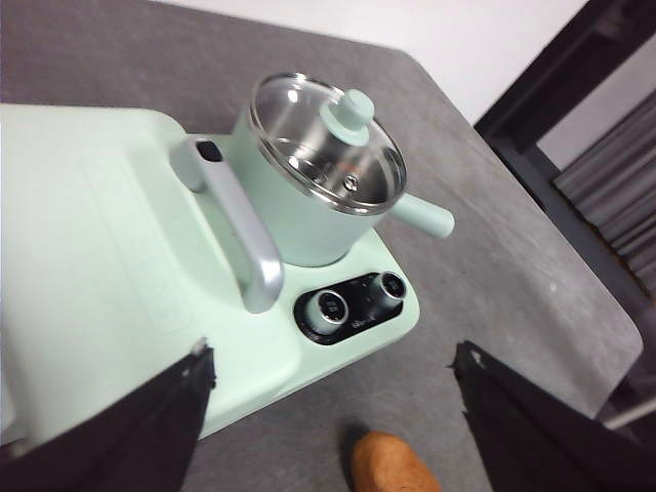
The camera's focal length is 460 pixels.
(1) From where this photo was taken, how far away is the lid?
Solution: 0.391 metres.
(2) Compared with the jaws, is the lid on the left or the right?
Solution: Left.
